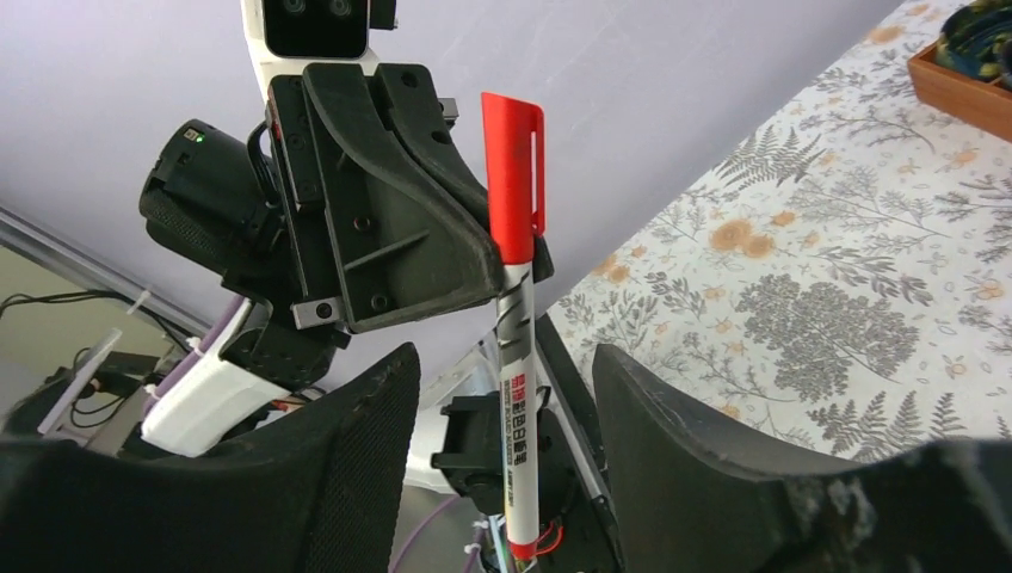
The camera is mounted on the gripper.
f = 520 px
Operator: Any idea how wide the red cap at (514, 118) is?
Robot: About 1.4 cm.
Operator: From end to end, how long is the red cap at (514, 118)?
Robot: About 3.9 cm.
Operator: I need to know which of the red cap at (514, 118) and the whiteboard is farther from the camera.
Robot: The whiteboard.
